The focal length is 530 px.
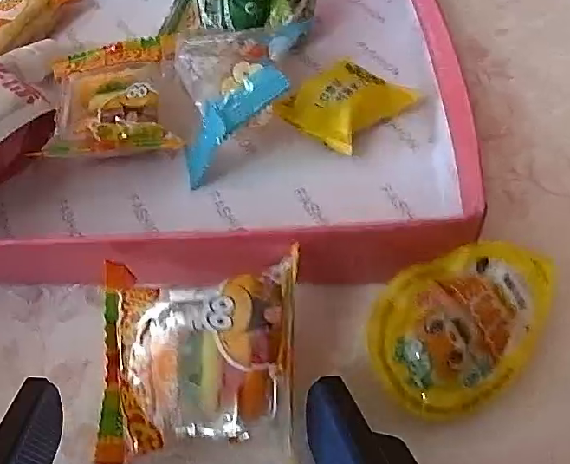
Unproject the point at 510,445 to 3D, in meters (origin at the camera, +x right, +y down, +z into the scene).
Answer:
(0.059, 0.052, 0.118)

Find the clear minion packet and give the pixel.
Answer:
(203, 362)

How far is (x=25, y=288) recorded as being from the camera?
152 millimetres

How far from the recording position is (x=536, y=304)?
11.9cm

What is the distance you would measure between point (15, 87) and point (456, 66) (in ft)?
0.469

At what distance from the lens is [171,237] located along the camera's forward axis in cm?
12.1

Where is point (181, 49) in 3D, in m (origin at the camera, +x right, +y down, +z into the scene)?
(-0.030, -0.057, 0.156)

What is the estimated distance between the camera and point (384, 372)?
119mm

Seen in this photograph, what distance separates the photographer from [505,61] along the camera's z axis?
19.5 cm

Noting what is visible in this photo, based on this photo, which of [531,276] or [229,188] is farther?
[229,188]

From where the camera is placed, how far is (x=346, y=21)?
0.208 meters

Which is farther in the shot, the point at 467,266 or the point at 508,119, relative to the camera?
the point at 508,119

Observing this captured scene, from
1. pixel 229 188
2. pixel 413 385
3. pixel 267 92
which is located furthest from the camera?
pixel 229 188

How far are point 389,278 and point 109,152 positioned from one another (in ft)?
0.313

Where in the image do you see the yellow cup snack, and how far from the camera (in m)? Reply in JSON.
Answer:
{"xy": [458, 340], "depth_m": 0.116}

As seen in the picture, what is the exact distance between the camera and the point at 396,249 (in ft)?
0.410

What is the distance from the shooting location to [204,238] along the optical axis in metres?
0.120

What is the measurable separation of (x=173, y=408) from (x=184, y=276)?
1.47 inches

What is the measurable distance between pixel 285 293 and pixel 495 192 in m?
0.086
